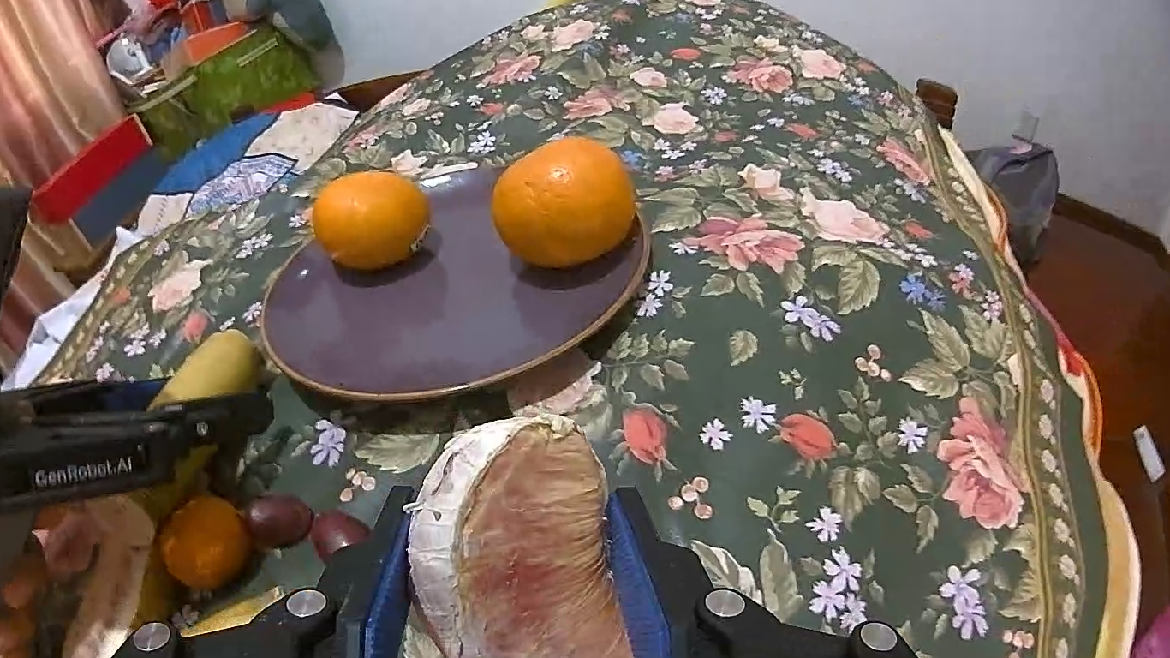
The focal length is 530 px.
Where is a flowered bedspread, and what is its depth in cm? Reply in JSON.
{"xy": [836, 397], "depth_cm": 18.0}
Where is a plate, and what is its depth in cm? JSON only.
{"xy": [456, 320], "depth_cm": 24.5}
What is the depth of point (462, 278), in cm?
26.4
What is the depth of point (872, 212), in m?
0.256
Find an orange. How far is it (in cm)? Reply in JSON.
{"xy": [560, 203], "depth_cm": 21.4}
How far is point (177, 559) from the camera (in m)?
0.158
